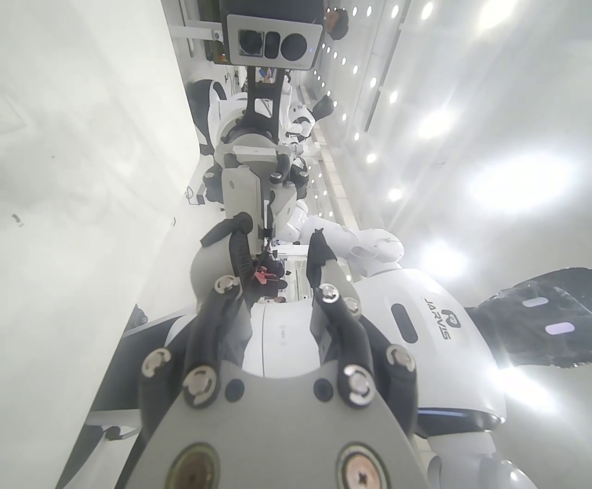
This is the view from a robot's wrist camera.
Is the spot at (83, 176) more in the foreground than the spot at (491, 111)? yes
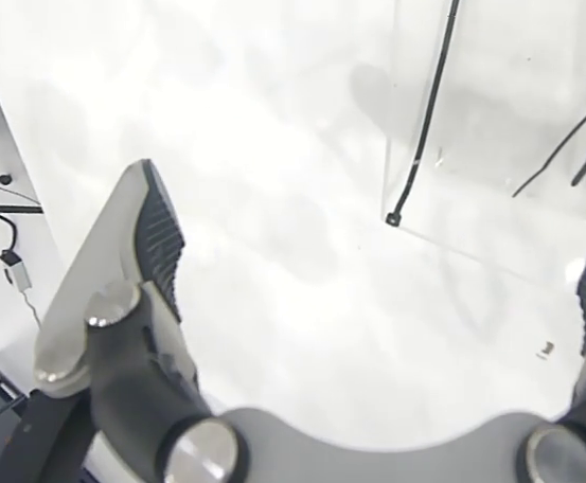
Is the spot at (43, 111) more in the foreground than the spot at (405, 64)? no
